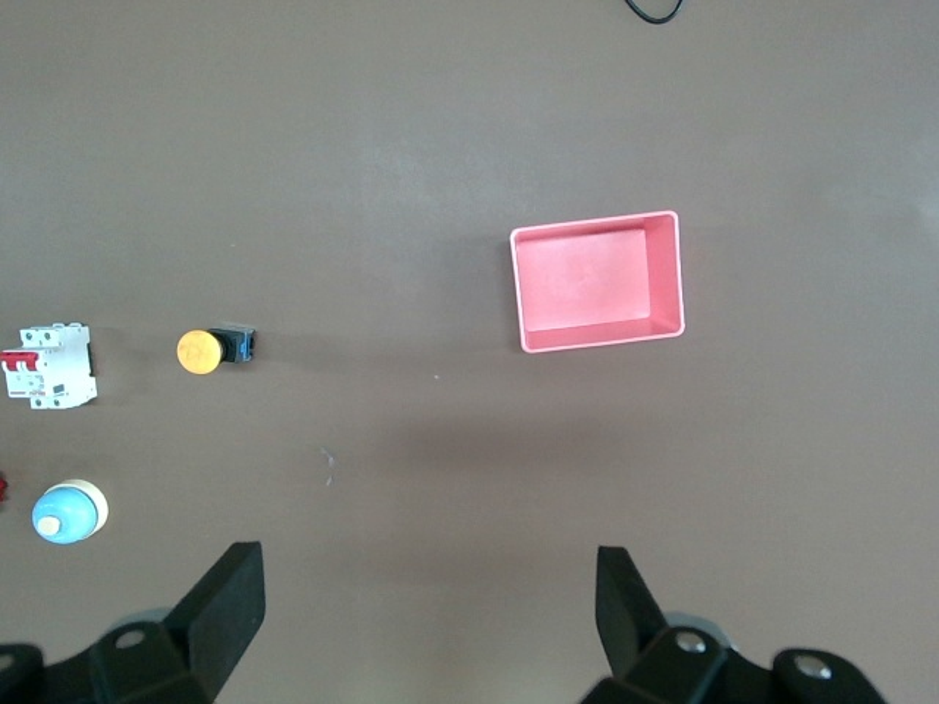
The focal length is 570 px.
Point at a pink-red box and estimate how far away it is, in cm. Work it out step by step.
Pixel: (602, 336)
Edge pixels: (517, 291), (682, 273)
Apparent size = sqrt((682 - 517)^2 + (291 - 273)^2) = 166 px
Real size ≈ 15.5 cm
Depth = focal length * real size / apparent size = 570 * 15.5 / 166 = 53.2 cm
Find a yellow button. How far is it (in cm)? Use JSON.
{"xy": [200, 348], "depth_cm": 49.5}
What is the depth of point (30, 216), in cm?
55.1
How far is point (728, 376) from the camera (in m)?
0.576
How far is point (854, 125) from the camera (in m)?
0.535
